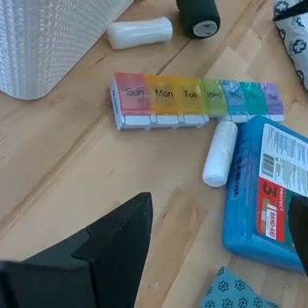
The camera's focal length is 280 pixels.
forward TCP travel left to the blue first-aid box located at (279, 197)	159 millimeters
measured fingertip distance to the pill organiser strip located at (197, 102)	218 millimeters
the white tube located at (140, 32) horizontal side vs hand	Left
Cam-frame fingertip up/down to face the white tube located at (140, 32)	Up
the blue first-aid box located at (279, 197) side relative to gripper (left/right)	Right
